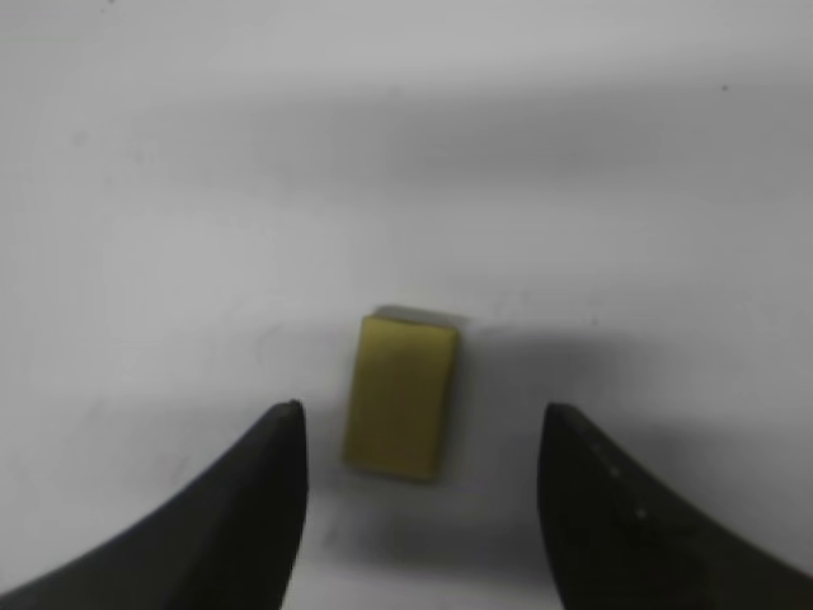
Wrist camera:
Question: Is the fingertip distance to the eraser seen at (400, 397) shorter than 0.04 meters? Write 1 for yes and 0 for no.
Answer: 1

